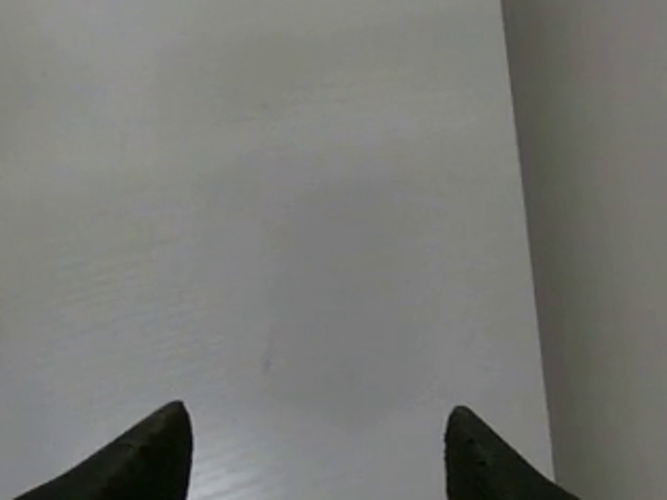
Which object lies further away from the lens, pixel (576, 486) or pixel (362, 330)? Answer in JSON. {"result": "pixel (576, 486)"}
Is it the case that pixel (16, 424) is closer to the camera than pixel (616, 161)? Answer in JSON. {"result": true}
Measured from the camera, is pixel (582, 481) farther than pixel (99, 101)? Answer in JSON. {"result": true}
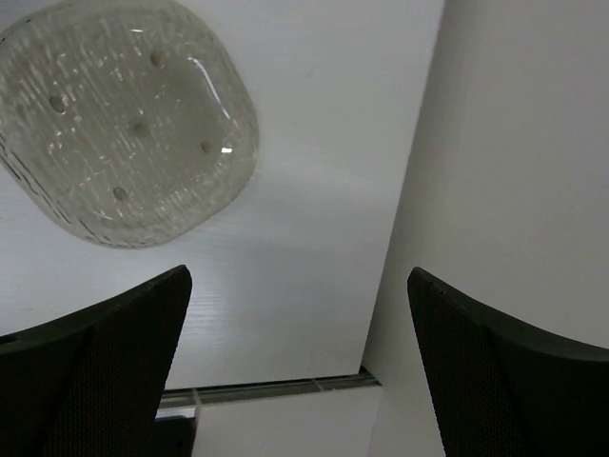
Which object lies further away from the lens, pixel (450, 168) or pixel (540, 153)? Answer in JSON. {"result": "pixel (450, 168)"}
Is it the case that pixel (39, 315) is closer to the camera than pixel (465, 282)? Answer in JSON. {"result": true}
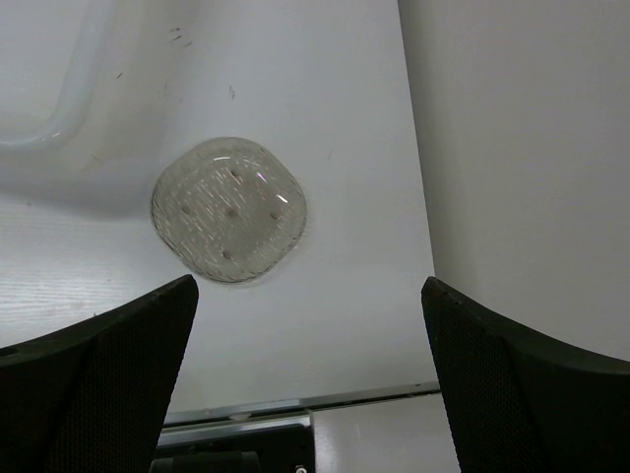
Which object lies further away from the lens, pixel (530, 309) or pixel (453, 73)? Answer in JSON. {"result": "pixel (453, 73)"}
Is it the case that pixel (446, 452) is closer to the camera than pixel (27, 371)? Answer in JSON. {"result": false}
